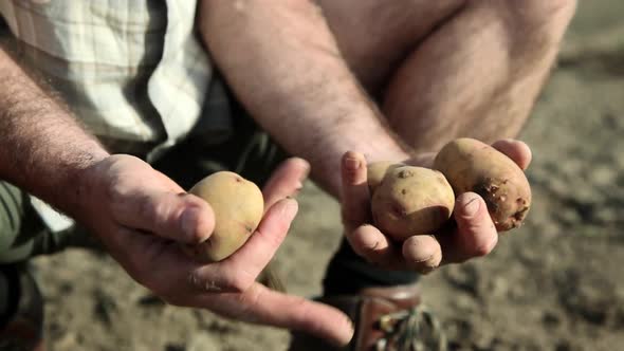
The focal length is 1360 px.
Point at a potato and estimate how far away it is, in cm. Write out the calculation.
Pixel: (487, 179)
Edge pixels: (445, 145), (526, 213)
Span in pixels = √((526 - 445)² + (213 - 145)²) = 106 px
Actual span ≈ 6.8 cm
Depth = focal length · actual span / span in pixels = 1360 · 6.8 / 106 = 87.2 cm
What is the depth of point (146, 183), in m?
0.799
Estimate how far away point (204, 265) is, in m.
0.815
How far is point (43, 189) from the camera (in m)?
0.886
